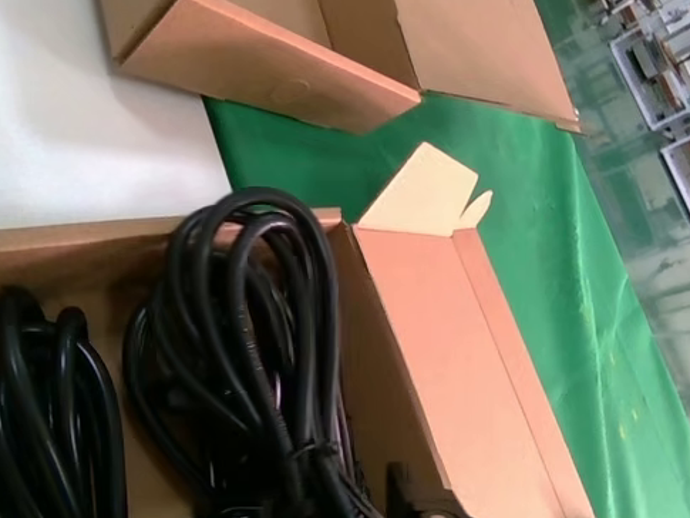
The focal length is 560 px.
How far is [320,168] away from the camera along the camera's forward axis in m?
0.331

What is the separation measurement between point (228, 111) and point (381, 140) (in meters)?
0.137

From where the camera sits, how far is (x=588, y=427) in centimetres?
47.7

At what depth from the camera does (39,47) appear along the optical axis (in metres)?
0.224

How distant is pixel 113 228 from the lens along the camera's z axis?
0.548 ft

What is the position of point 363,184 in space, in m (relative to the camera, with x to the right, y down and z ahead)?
(0.011, -0.047, 0.359)

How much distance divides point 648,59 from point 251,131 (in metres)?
5.461

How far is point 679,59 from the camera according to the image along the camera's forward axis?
185.21 inches

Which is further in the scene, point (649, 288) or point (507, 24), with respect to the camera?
point (649, 288)

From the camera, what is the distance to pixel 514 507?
31.2 centimetres

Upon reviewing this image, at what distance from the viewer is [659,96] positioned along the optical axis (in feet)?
15.736

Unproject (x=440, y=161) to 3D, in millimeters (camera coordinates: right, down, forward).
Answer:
(49, -51, 295)

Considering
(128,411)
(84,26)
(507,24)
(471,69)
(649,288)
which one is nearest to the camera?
(128,411)

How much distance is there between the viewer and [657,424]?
2.020 ft

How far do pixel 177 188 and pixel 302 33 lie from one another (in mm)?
170

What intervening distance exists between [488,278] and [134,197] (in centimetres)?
28.4

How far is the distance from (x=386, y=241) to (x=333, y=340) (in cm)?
12.2

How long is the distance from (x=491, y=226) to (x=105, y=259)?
0.364 meters

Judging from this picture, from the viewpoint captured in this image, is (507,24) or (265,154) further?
(507,24)

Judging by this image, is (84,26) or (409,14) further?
(409,14)

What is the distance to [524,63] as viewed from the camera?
1.499ft

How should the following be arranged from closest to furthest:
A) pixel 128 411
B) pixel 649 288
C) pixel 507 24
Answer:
pixel 128 411
pixel 507 24
pixel 649 288

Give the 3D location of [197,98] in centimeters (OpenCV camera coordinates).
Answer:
(-7.5, -8.1, 28.1)
